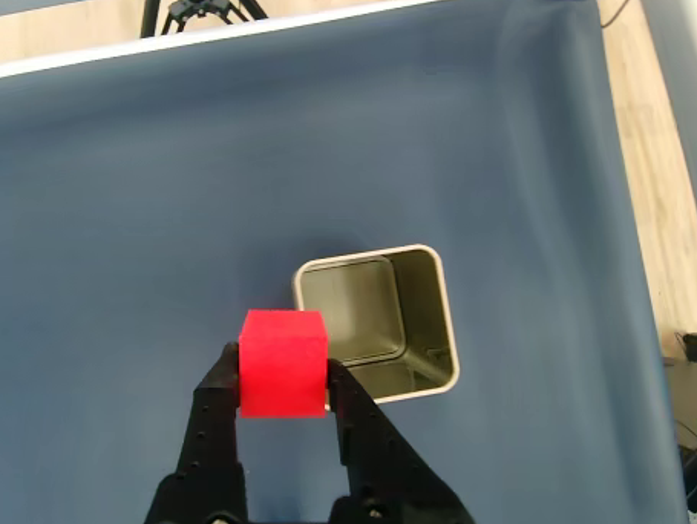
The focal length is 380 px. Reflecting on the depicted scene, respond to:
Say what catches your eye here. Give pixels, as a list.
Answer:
- small bright-red cube [281, 359]
- square silver-metal tin [422, 380]

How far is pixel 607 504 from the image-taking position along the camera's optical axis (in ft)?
0.936

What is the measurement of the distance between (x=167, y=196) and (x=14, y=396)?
16.3 centimetres

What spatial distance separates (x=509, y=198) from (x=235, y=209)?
0.192 metres

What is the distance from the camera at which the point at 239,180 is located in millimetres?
247

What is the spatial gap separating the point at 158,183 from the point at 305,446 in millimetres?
203

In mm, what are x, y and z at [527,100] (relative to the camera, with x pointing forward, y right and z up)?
(285, 122, 112)

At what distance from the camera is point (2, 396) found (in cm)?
21.2

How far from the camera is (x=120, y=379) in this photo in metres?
0.227

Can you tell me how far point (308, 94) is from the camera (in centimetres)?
26.0

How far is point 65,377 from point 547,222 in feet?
1.135

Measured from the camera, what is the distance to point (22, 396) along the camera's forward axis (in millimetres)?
215

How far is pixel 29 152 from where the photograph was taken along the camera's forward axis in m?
0.222

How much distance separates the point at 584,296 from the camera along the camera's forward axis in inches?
11.38

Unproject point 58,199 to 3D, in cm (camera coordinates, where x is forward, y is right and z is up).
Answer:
(22.5, -19.0, 4.1)
